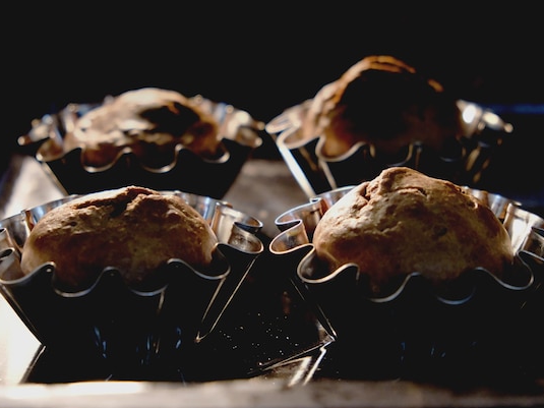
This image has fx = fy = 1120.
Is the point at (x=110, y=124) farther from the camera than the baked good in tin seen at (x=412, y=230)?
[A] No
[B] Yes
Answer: B
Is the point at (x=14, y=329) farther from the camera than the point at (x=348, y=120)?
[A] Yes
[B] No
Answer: B
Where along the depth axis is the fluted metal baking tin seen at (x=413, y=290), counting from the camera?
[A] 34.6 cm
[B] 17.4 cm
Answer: A
